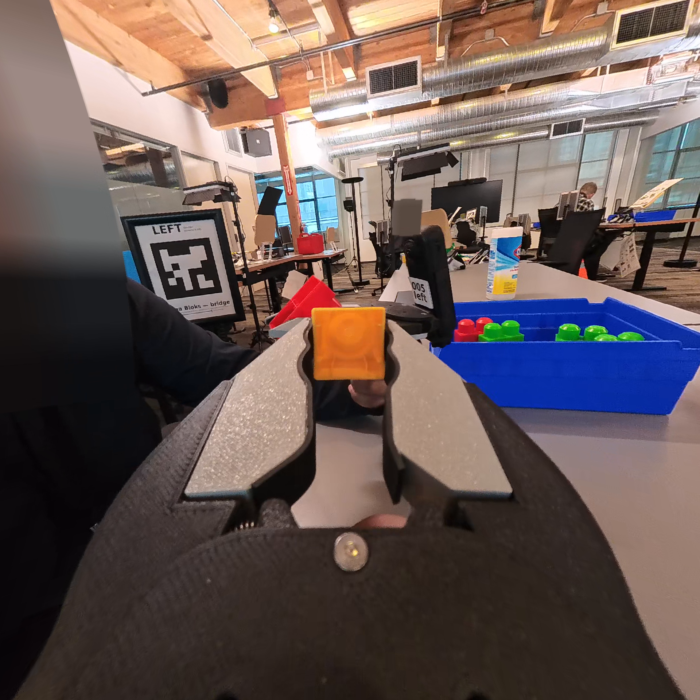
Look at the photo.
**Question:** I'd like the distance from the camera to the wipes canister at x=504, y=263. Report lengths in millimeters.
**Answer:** 890 millimeters

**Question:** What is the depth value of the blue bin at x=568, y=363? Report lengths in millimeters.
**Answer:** 356 millimeters

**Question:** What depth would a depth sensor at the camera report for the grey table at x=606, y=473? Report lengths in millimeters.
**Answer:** 290 millimeters

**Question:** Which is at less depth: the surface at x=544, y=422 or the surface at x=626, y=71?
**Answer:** the surface at x=544, y=422

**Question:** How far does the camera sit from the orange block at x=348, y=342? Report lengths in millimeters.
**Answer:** 125 millimeters

